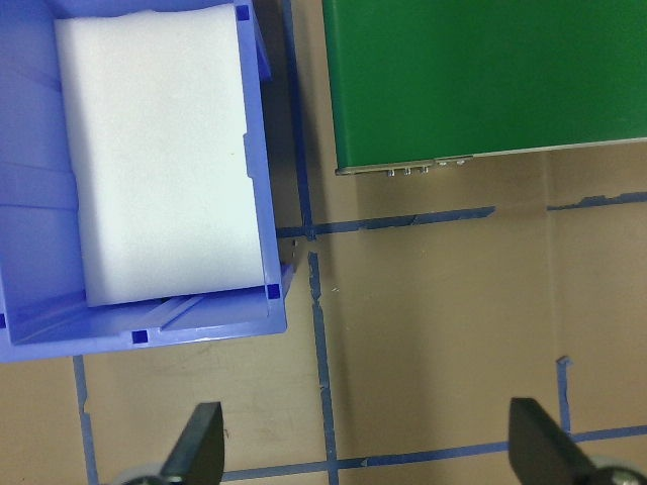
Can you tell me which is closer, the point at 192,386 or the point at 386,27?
the point at 386,27

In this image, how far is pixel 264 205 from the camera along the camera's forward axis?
334 mm

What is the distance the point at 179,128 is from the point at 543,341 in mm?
403

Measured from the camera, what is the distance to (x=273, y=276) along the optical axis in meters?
0.331

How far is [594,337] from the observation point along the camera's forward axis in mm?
465

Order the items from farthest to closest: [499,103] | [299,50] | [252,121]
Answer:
[299,50], [499,103], [252,121]

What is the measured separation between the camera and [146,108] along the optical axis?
1.371 ft

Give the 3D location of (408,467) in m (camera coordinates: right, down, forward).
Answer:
(0.082, 0.227, 0.474)

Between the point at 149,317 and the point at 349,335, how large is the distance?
0.190 metres

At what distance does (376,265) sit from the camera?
0.458 metres

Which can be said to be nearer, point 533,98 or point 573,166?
point 533,98

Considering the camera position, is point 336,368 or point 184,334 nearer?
point 184,334

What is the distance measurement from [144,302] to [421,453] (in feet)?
1.020

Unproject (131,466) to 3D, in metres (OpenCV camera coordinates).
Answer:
(-0.198, 0.226, 0.472)

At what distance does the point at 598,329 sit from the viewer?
464 mm

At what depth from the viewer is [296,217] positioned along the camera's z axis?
17.90 inches

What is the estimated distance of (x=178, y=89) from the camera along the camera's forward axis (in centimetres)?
41.7

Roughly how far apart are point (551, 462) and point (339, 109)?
12.61 inches

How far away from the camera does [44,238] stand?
15.07 inches

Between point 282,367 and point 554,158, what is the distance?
1.099 feet

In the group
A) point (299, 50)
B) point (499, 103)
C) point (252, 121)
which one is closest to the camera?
point (252, 121)

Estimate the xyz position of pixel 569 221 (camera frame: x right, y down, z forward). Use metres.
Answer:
(0.236, -0.021, 0.456)

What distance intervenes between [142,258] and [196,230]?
0.056m
